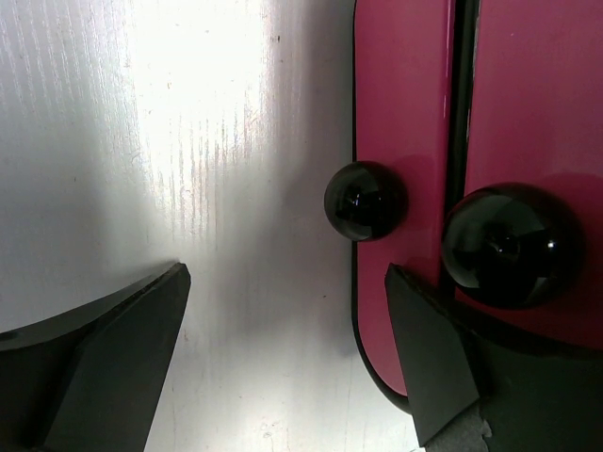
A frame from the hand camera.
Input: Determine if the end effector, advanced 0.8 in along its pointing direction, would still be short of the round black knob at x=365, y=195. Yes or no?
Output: No
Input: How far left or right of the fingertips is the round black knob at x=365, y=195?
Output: Estimate: 2.8 cm right.
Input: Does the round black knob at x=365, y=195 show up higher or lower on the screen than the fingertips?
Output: In the picture, the round black knob at x=365, y=195 appears higher than the fingertips.
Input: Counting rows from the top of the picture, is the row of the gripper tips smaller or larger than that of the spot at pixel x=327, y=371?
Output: The row number is smaller for the gripper tips.
